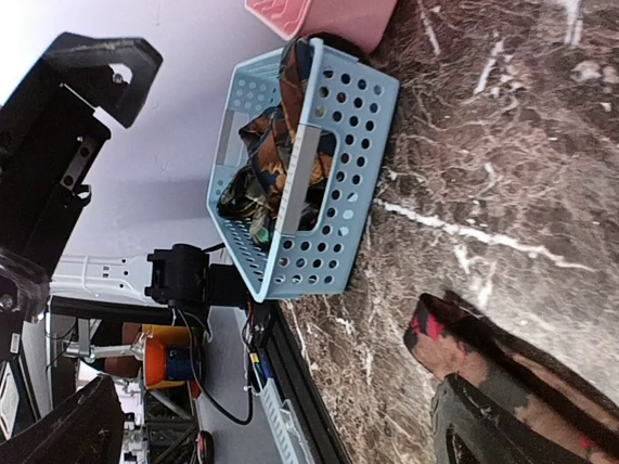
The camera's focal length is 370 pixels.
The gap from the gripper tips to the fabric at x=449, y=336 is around 0.129 m.
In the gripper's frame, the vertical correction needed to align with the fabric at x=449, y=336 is 0.051 m down.
